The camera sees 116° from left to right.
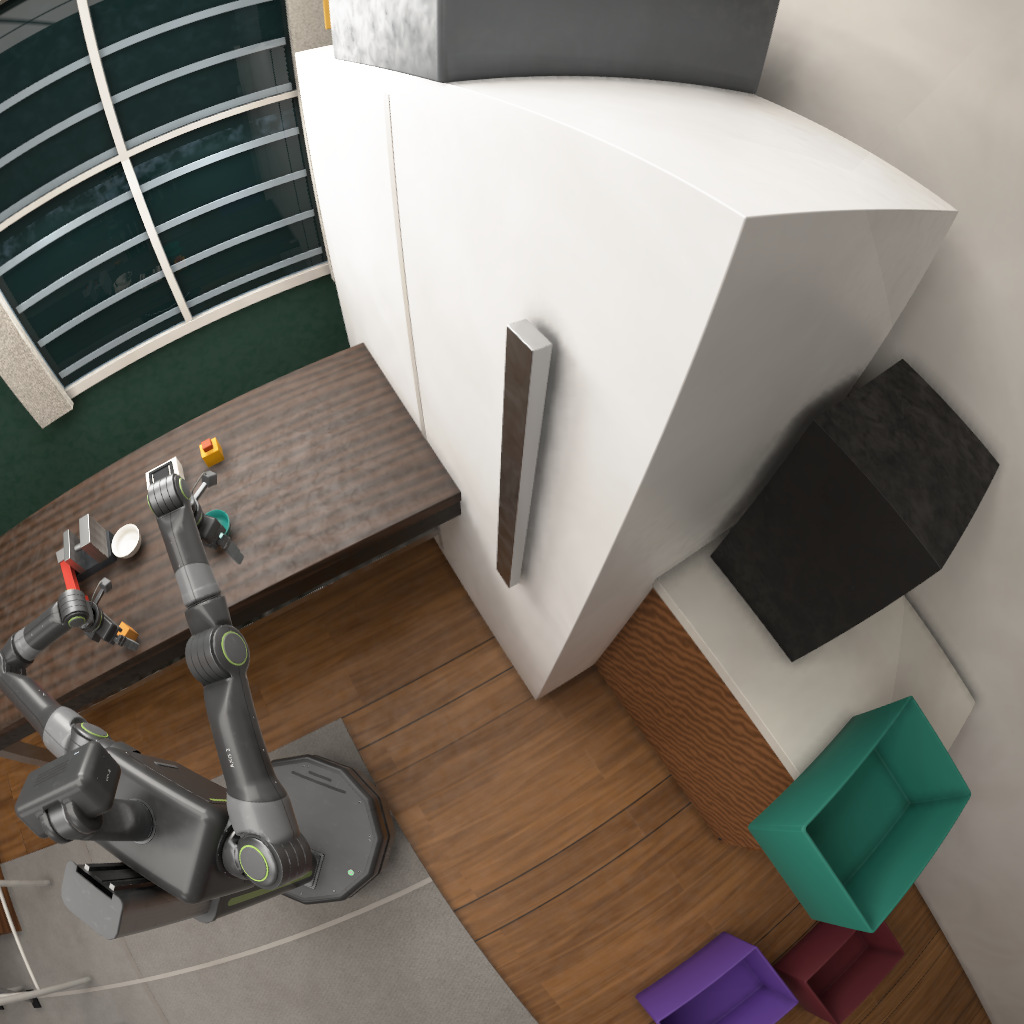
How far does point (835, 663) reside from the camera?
41.11 inches

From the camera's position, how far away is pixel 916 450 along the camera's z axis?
2.407 ft

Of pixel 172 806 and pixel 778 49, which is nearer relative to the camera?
pixel 172 806

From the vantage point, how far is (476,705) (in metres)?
1.79

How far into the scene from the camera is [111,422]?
1738 millimetres

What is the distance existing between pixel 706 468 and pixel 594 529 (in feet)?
0.63

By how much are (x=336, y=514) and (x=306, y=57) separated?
129.9cm

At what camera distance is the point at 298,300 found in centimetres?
191.9

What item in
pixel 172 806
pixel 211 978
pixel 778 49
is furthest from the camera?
pixel 211 978

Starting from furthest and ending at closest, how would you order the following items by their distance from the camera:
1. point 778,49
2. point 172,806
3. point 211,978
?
point 211,978 → point 778,49 → point 172,806

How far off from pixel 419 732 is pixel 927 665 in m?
1.70

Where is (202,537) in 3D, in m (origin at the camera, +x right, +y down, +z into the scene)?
(-0.570, 0.047, 0.809)

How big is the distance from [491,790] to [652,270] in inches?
68.42

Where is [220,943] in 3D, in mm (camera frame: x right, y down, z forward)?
(-1102, 1631, 1177)

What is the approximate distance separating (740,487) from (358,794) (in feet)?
4.59

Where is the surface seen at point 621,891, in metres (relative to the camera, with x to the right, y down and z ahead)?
(0.394, 1.367, 1.430)

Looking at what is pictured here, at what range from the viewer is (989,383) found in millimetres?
722

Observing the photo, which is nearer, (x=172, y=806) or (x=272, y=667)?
(x=172, y=806)

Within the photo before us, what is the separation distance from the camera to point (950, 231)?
64.8 cm

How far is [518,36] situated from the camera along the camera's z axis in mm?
474

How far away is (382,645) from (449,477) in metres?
0.87

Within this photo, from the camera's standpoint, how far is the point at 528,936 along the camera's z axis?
1.34 m

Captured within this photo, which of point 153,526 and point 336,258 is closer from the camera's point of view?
point 153,526
